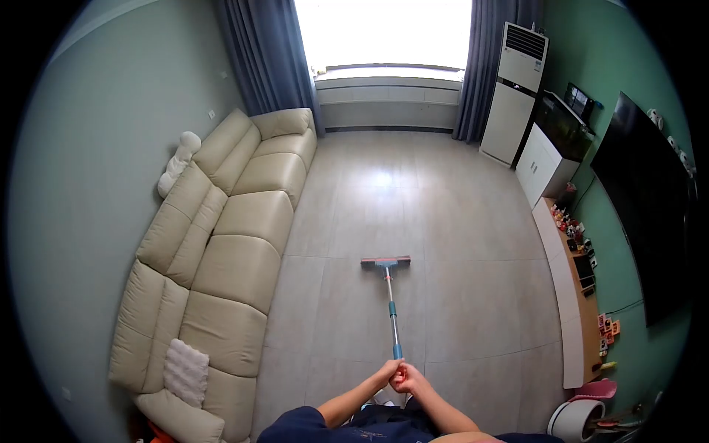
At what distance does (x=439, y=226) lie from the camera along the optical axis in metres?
1.886

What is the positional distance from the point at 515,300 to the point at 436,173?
1.480 meters

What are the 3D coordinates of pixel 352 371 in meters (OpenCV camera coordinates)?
(-0.021, 0.978, 1.345)

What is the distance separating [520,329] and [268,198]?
224.0 centimetres

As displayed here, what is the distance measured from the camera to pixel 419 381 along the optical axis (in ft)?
1.686

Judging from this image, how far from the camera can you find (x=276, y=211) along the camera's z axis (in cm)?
178.2

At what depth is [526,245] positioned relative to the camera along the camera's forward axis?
1.646 m

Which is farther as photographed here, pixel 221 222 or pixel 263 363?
pixel 221 222

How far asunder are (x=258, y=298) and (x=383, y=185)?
1.599 metres

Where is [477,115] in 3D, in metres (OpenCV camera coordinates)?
(1.588, -1.473, 2.364)

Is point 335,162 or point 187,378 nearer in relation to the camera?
point 187,378

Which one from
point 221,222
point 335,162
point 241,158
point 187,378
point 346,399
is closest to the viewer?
point 346,399

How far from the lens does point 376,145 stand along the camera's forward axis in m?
2.622

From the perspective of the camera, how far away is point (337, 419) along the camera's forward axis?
411mm

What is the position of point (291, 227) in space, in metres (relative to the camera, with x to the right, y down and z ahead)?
(-0.583, -0.018, 2.023)

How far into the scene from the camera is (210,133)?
174.7 centimetres

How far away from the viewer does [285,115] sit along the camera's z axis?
2.203 metres

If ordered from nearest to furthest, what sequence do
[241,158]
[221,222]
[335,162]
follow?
1. [221,222]
2. [241,158]
3. [335,162]

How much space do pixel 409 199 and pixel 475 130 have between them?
58.32 inches

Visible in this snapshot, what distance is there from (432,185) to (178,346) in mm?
2605

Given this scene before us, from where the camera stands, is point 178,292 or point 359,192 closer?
point 178,292

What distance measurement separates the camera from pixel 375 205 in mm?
2138

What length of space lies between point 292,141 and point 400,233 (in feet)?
4.876
